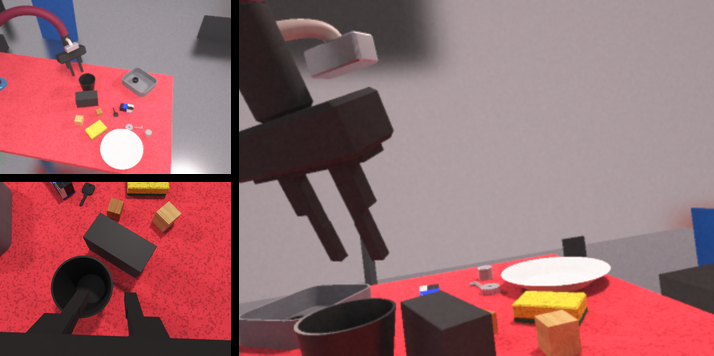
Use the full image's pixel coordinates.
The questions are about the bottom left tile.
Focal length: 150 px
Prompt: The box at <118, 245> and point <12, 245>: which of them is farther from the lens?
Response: point <12, 245>

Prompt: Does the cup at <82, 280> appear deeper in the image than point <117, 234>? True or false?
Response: true

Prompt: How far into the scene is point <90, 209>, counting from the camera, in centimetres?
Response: 32.9 centimetres

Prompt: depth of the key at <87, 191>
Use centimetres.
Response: 33.2 centimetres

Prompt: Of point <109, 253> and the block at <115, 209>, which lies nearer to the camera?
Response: point <109, 253>

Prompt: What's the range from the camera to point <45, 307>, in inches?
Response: 11.4 inches

